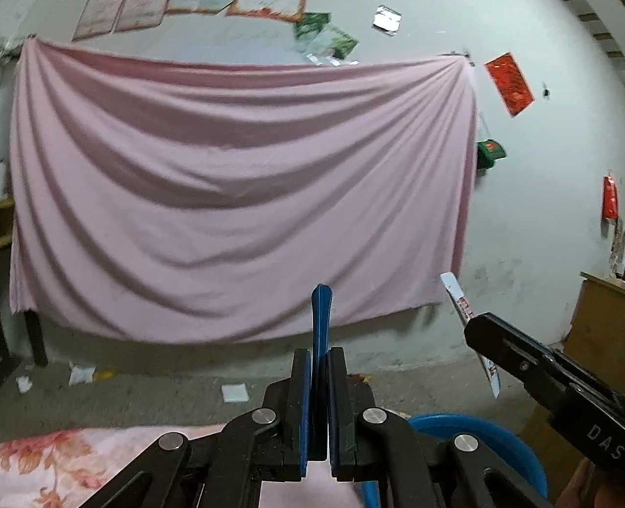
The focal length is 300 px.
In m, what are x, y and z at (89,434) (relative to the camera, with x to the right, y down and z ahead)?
(-0.251, 0.192, 0.217)

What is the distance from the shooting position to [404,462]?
0.187ft

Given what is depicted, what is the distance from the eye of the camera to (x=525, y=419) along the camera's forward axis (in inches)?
37.10

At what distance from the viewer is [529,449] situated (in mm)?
282

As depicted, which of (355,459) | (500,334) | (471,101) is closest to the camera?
(355,459)

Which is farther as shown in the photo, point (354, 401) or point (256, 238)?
point (256, 238)

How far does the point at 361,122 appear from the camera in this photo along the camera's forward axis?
992 mm

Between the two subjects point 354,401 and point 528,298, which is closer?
point 354,401

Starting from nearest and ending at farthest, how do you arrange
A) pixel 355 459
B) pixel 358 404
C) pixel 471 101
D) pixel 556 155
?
pixel 355 459 → pixel 358 404 → pixel 471 101 → pixel 556 155

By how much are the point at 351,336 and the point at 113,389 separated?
0.996 meters

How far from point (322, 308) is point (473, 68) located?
5.086 ft

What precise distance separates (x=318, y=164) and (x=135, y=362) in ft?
3.368

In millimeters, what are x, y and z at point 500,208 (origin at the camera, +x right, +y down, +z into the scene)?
(939, -247, 1278)

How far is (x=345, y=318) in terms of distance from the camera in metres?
1.088

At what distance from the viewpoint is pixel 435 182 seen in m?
1.079

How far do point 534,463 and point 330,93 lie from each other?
43.83 inches

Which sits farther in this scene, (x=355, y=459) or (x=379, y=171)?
(x=379, y=171)

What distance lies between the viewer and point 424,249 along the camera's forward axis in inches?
43.86

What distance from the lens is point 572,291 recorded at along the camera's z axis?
163.5 centimetres

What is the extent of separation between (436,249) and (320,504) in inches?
42.25

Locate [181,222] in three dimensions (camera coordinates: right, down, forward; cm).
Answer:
(-42.1, -10.8, 90.1)

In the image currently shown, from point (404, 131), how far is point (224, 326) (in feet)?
3.160

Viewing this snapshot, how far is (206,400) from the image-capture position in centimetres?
94.8
